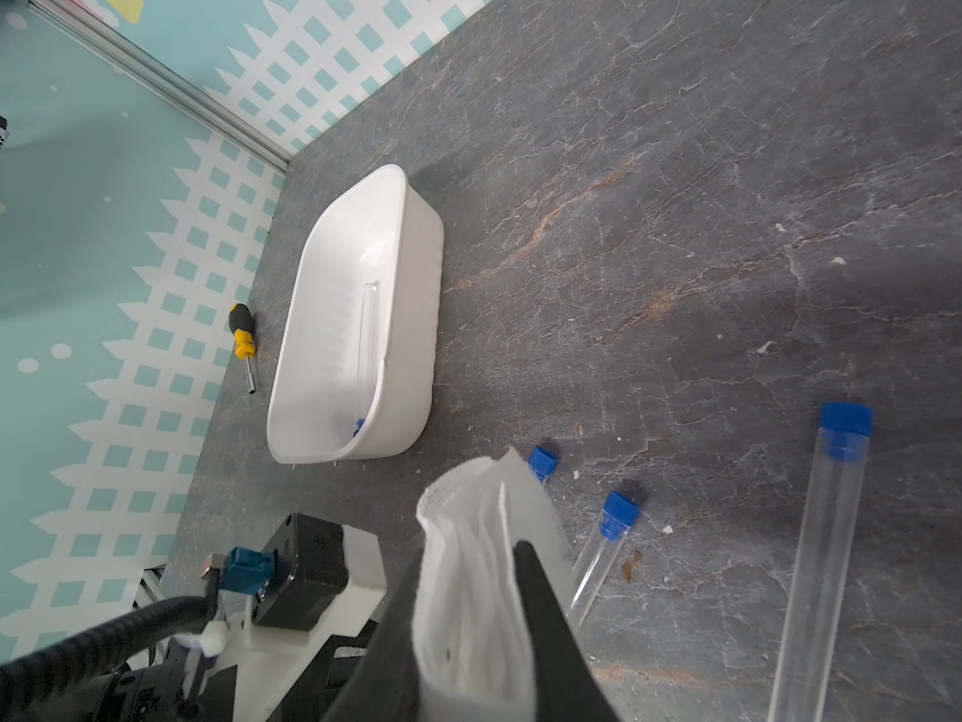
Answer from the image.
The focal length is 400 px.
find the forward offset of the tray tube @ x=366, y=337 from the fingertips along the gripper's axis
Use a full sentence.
To be level with the tray tube @ x=366, y=337, the gripper must still advance 31.7 centimetres.
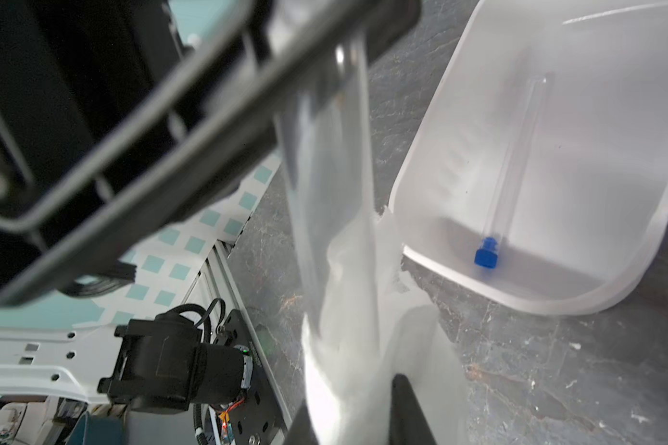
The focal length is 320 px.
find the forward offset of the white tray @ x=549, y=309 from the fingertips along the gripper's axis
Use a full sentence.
To be level with the white tray @ x=549, y=309, the gripper must still advance 6.3 centimetres.
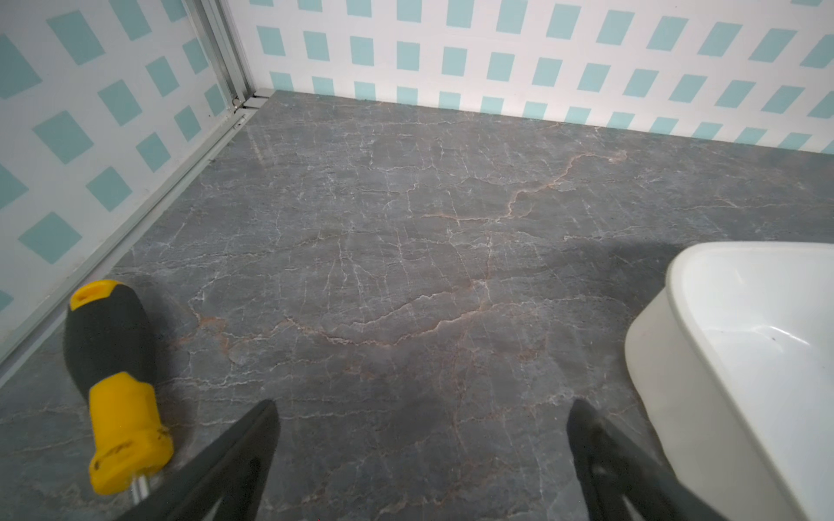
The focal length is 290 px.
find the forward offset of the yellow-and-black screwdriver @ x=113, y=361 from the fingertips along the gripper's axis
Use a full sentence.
To be level with the yellow-and-black screwdriver @ x=113, y=361, the gripper must still advance 4.3 centimetres.
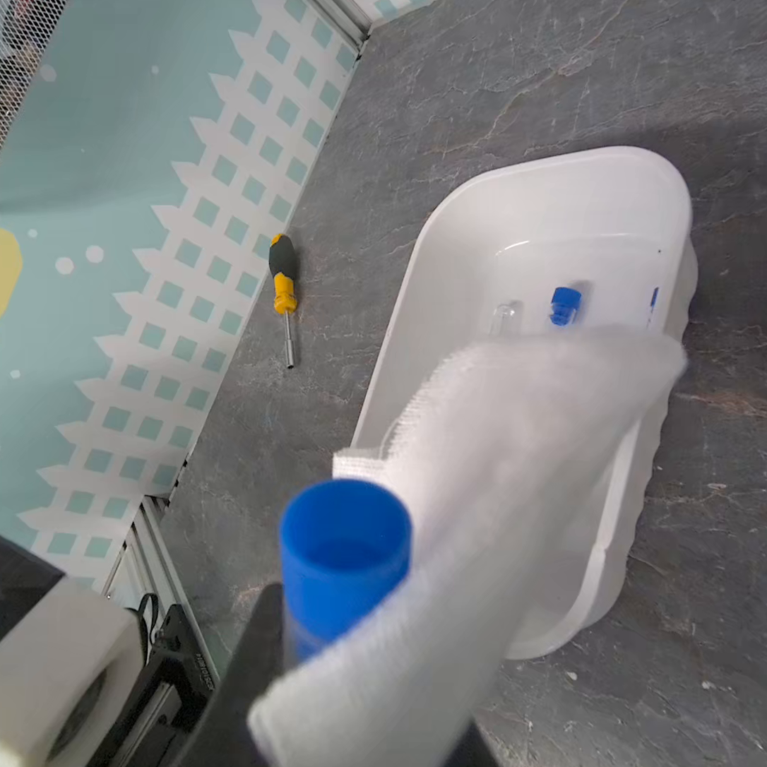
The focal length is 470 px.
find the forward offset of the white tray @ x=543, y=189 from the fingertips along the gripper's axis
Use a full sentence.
To be level with the white tray @ x=543, y=189, the gripper must still advance 24.4 centimetres.
